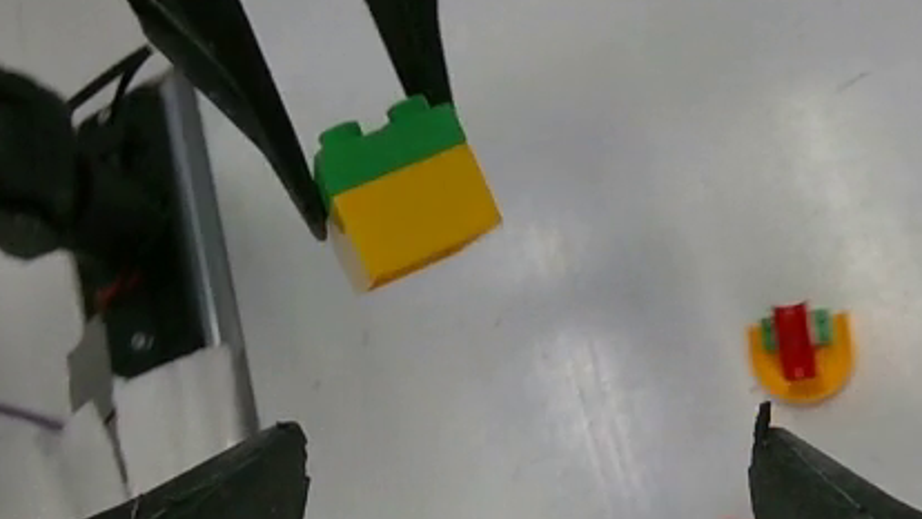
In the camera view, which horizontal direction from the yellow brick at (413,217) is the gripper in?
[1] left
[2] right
2
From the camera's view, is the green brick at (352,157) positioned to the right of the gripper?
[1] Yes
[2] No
2
